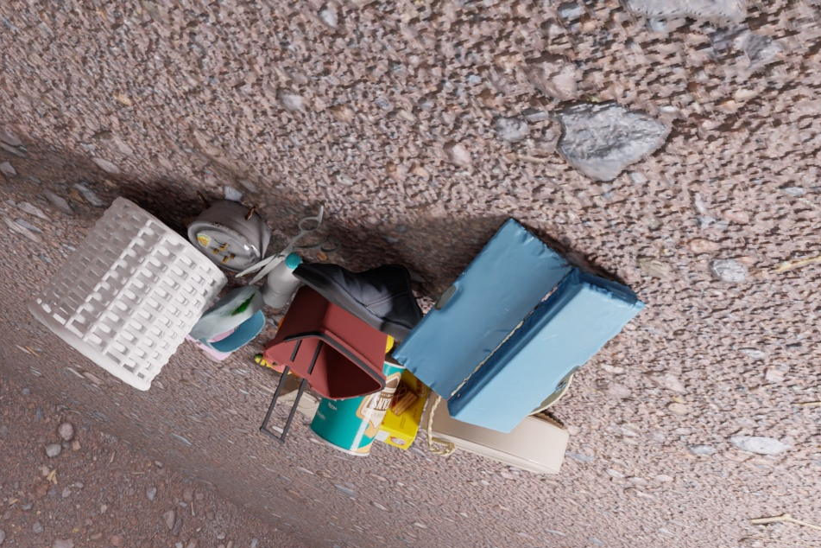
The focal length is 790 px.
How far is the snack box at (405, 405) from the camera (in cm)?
125.4
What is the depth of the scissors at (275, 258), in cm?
95.5
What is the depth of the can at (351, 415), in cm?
117.5
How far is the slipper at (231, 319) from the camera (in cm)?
114.6
